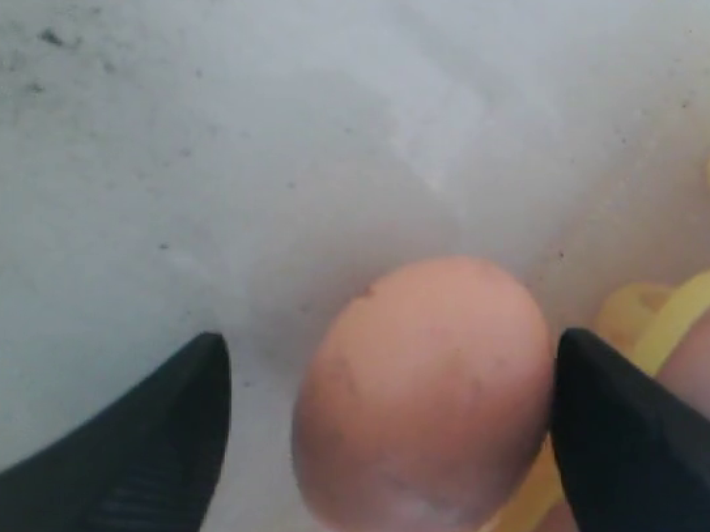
I need to move sideways to line up with the brown egg at x=420, y=425, and the move is 0.004m right.
The z-distance from the camera to the brown egg at x=420, y=425 is 0.098m.
